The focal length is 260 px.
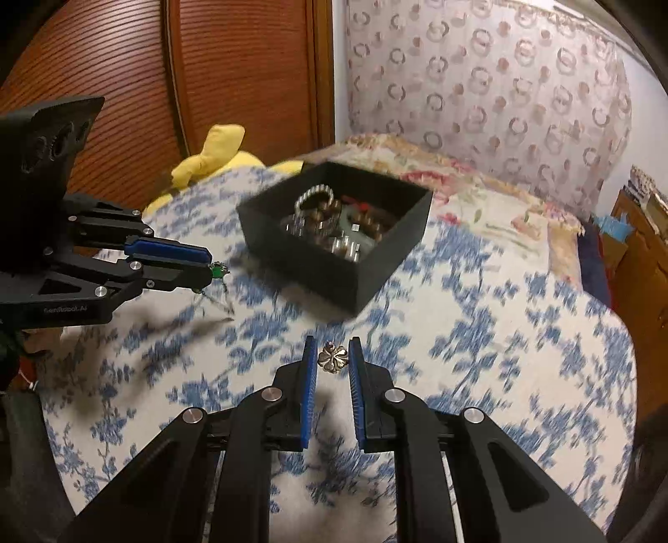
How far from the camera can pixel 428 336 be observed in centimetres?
17.5

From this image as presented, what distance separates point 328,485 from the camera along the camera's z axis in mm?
110

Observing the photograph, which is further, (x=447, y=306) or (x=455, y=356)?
(x=447, y=306)

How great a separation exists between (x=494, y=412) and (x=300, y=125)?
1.34 m

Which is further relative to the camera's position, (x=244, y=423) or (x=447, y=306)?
(x=447, y=306)

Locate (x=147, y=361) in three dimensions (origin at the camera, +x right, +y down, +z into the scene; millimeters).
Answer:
(-151, 66, 163)

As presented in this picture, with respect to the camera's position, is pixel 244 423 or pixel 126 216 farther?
pixel 126 216

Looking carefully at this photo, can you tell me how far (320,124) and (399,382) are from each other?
4.652ft

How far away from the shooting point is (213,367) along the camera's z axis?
16.3 cm

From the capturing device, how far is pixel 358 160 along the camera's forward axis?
1.07m

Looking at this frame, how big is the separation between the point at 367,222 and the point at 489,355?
160 mm

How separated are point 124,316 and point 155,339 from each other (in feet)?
0.20

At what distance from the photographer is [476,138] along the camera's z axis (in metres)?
1.47

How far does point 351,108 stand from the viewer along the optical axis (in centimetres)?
189.9

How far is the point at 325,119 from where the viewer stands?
1385mm

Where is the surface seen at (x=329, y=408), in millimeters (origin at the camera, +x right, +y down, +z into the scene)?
(-2, 77, 144)

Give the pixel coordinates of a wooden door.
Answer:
(163,85)

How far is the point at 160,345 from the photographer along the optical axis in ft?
0.57
